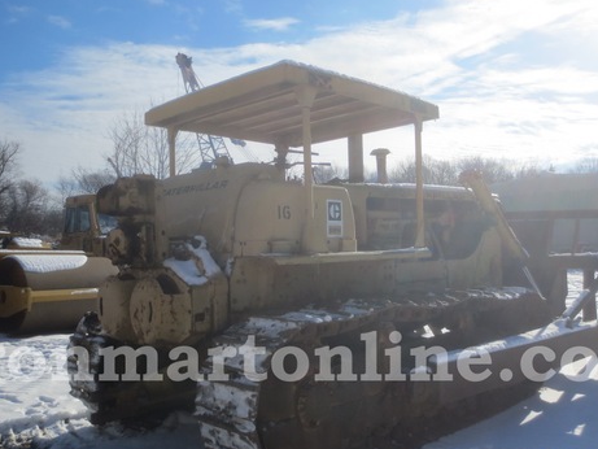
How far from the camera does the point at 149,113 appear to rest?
17.4 feet

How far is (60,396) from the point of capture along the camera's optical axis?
6.31 m

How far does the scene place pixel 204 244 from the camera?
4333mm

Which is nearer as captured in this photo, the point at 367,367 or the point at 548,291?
the point at 367,367

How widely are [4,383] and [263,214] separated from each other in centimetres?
429

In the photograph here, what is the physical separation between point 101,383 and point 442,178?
164ft

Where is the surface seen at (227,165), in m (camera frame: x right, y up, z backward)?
(-0.51, 0.43, -4.61)

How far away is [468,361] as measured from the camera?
15.3 feet

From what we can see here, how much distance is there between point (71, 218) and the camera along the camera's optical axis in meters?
13.5

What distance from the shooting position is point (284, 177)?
4.92m

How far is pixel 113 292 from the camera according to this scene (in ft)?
15.2

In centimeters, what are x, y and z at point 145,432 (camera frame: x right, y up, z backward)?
(-122, -166, -505)

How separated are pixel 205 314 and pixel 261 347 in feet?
1.79

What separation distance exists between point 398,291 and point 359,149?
4.88ft

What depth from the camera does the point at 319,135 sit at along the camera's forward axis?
5926 mm

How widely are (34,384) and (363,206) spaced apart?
4.02 metres

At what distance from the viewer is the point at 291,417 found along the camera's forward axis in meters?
3.84

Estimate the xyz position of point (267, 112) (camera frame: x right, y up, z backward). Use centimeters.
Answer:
(-25, 92, -524)

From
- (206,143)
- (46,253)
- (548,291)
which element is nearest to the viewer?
(548,291)

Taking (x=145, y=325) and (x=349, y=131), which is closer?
(x=145, y=325)

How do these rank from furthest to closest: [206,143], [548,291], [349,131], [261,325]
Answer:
[206,143], [548,291], [349,131], [261,325]

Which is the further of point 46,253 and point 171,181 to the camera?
point 46,253

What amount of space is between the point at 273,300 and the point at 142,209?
1.07 metres
